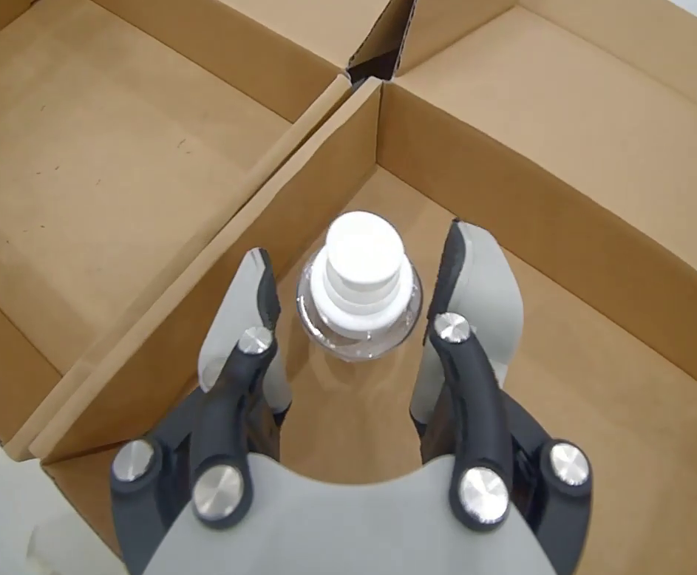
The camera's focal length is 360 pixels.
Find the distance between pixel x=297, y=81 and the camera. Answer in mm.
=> roughly 188 mm
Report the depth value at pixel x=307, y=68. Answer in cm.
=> roughly 17.5 cm
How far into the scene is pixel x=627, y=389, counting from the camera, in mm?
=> roughly 189 mm
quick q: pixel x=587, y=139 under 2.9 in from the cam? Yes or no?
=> no
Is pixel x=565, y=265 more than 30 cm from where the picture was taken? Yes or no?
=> no
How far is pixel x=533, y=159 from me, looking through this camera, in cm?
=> roughly 14.9 cm
